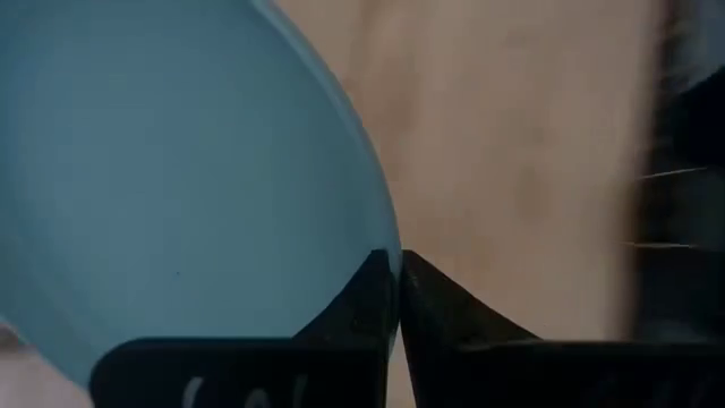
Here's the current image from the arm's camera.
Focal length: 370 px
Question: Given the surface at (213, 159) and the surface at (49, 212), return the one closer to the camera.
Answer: The surface at (213, 159).

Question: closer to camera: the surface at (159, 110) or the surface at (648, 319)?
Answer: The surface at (159, 110).

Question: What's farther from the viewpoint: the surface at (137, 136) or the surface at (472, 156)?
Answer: The surface at (472, 156).

